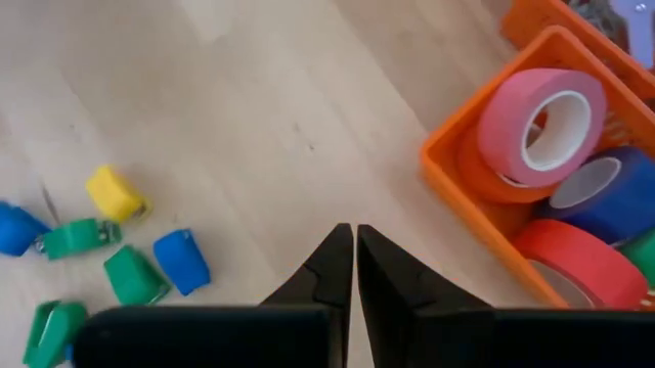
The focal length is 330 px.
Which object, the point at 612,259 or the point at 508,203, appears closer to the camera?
the point at 612,259

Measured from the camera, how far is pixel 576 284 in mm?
168

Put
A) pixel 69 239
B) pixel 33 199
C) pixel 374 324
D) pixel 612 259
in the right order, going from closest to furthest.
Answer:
1. pixel 374 324
2. pixel 612 259
3. pixel 69 239
4. pixel 33 199

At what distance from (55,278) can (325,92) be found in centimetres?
21.6

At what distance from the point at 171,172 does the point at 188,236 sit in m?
0.048

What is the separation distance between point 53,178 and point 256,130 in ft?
0.455

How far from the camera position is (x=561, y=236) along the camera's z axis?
0.177 meters

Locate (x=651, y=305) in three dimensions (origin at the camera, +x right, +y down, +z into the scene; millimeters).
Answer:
(177, 66, 179)

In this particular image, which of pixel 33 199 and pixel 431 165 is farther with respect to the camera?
pixel 33 199

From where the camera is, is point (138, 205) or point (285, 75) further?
point (285, 75)

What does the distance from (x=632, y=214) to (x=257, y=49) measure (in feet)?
0.799

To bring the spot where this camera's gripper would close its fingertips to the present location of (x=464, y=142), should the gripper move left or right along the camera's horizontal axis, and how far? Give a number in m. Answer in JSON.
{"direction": "right", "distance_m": 0.076}

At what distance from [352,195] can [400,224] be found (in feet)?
0.124

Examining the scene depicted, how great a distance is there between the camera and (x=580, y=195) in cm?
18.8

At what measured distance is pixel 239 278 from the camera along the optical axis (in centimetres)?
21.7

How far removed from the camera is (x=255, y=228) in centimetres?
22.0

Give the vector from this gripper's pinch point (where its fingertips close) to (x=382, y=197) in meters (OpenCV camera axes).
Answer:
(0.028, -0.009, 0.116)

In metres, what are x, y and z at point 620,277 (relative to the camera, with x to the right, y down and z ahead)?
(0.145, 0.046, 0.162)

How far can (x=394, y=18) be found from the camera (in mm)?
241

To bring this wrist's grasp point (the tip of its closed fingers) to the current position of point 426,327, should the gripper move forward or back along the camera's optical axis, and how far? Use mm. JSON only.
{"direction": "back", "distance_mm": 55}

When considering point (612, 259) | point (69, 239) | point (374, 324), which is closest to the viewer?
point (374, 324)

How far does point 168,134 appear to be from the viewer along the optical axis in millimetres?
225

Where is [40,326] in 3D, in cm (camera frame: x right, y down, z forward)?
(-16.9, 8.5, 19.5)

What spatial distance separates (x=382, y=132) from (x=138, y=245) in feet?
0.590

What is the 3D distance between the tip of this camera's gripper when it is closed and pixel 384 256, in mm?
29

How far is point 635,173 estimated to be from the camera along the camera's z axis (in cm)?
17.1

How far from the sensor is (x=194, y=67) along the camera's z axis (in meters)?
0.231
